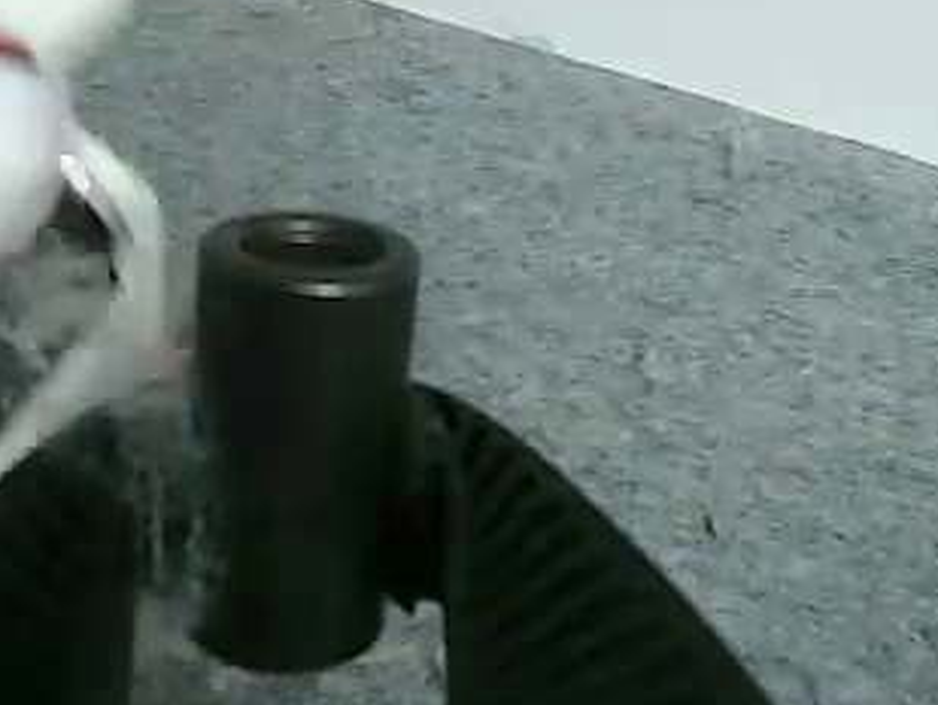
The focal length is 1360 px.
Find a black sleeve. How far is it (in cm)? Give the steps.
Pixel: (302, 399)
Edges: (193, 436), (408, 448)
Size in pixels = √((408 − 193)² + (448 − 436)²) = 215 px
Physical size ≈ 2.0 cm
Distance = focal length × physical size / size in pixels = 1360 × 2.0 / 215 = 12.7 cm
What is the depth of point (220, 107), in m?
0.442
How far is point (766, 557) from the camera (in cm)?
29.1
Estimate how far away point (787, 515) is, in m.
0.303
